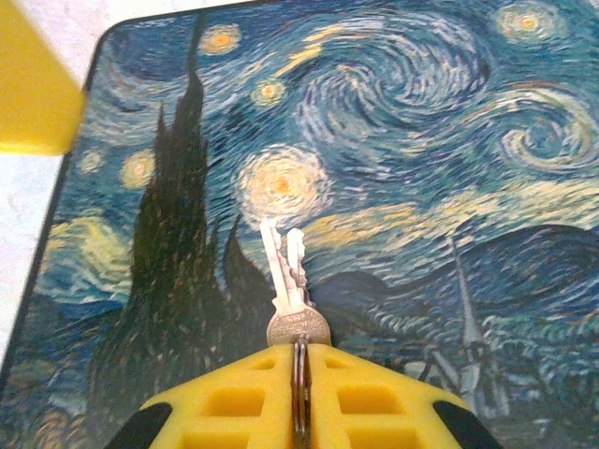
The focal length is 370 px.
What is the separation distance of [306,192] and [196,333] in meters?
0.055

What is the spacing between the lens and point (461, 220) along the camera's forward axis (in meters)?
0.108

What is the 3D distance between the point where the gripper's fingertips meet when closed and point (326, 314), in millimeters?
17

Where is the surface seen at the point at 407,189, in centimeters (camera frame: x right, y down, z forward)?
(3.5, -1.1, 11.4)

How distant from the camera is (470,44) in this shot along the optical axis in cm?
13.0

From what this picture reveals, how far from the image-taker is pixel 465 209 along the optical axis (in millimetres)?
109

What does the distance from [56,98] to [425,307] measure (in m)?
0.103

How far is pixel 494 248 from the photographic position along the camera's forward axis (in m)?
0.103

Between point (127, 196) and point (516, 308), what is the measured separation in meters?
0.128

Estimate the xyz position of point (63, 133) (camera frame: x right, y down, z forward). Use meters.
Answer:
(-0.053, -0.021, 0.083)

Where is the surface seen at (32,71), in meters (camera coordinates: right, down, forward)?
(-0.052, -0.031, 0.072)

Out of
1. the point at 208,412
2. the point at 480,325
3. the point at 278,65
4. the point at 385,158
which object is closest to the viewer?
the point at 208,412

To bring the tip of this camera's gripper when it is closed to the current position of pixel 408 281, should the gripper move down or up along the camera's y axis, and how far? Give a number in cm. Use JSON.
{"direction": "up", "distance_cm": 1.9}

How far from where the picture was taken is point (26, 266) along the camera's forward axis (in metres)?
0.127

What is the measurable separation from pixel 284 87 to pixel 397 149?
0.161 ft

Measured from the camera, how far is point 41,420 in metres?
0.106

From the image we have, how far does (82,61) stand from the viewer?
161 millimetres

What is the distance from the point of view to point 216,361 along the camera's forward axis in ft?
0.340

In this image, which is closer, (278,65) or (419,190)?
(419,190)

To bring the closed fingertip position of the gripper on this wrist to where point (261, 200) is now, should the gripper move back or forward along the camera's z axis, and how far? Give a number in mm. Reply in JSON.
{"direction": "forward", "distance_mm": 29}

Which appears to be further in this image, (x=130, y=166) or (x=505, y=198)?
(x=130, y=166)

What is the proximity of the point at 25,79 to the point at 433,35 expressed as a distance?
128mm

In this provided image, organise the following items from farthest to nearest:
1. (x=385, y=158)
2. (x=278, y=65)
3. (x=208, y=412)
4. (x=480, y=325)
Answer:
(x=278, y=65)
(x=385, y=158)
(x=480, y=325)
(x=208, y=412)

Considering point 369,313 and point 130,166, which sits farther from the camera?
point 130,166

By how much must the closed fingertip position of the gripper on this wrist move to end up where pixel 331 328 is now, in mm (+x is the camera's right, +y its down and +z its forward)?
(9, -6, 10)

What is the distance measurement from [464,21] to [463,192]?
6.9 cm

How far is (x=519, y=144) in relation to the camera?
113 mm
